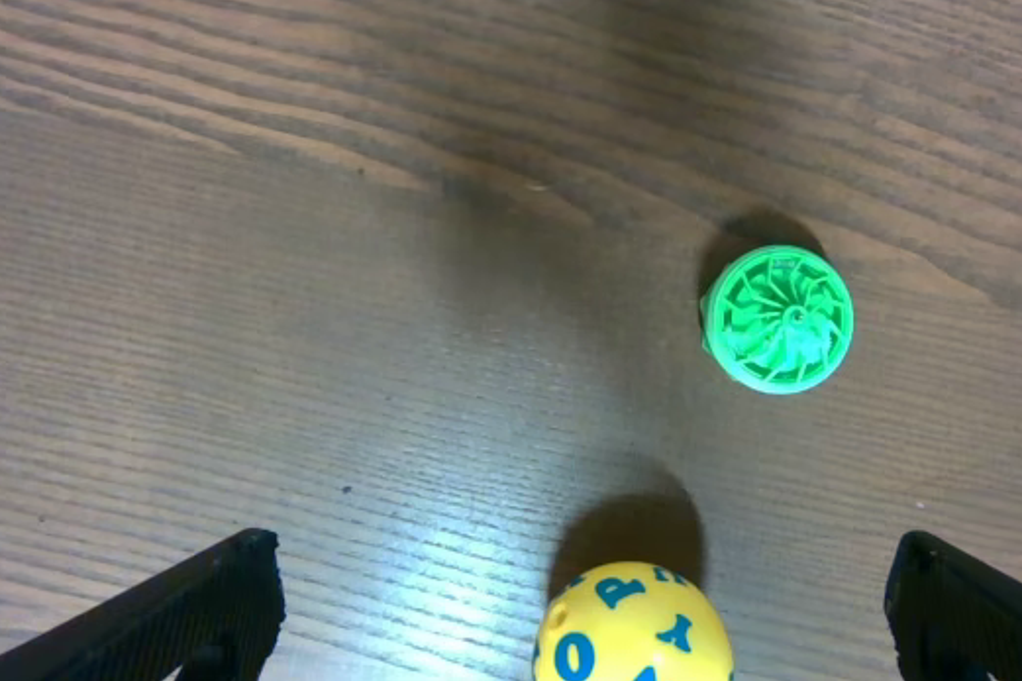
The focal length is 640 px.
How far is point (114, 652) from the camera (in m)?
0.065
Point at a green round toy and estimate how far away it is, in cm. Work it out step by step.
Position in the image: (777, 309)
Edges: (727, 372), (833, 267)
Size in the image = √((833 − 727)² + (372 − 267)²) = 149 px
Physical size ≈ 5.2 cm
Depth = focal length × physical size / size in the image = 640 × 5.2 / 149 = 22.3 cm
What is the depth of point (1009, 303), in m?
0.252
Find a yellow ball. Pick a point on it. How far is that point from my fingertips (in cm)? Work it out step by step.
Where the fingertips would meet: at (570, 566), depth ≈ 9.5 cm
Yellow ball: at (634, 636), depth ≈ 18.8 cm
Forward = object depth − fingertip depth = 18.8 − 9.5 = 9.3 cm
Right of the fingertips ≈ 1.8 cm
Down from the fingertips ≈ 5.4 cm
Straight-line distance = √(forward² + right² + down²) = √(9.3² + 1.8² + 5.4²) = 10.9 cm
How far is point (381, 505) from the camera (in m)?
0.241
